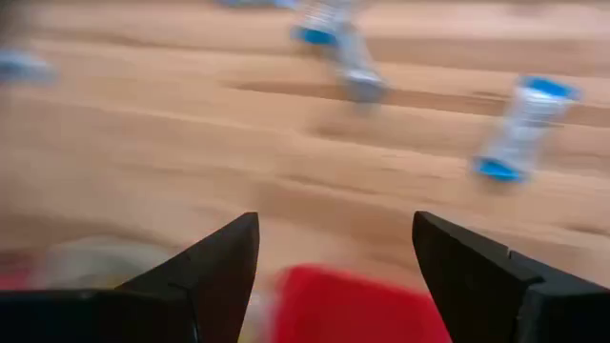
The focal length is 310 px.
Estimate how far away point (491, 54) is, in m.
0.286
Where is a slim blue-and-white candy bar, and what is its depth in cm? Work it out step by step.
Location: (543, 100)
Endpoints: (499, 179), (552, 82)
Size in the image = √((552 − 499)² + (179 − 82)²) = 111 px
Actual size ≈ 10.0 cm
Distance from the camera = focal length × actual size / size in the image = 310 × 10.0 / 111 = 27.9 cm
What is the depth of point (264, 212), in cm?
31.2
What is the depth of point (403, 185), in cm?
28.2
